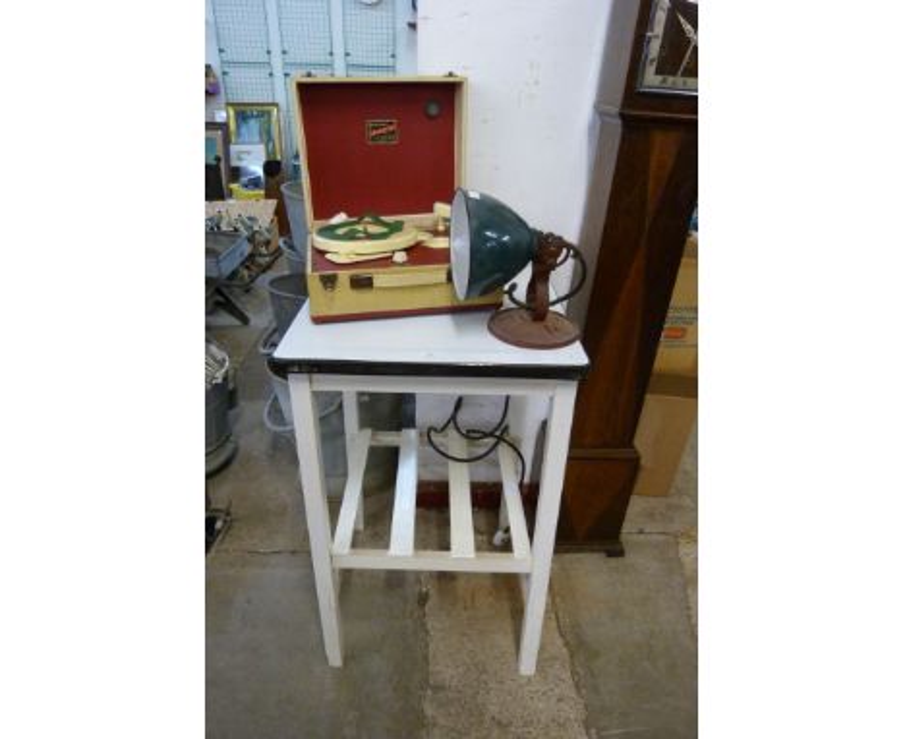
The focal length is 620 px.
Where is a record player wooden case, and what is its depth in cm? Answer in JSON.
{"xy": [385, 182], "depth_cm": 144.8}
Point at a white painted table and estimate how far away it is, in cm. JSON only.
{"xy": [437, 374], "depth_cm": 114.3}
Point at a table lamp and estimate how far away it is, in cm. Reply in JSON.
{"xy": [501, 262], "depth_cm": 114.2}
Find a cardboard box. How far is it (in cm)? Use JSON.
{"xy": [681, 320], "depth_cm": 182.1}
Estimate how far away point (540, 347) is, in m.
1.160
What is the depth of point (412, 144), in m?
1.422
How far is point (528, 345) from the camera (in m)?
1.163
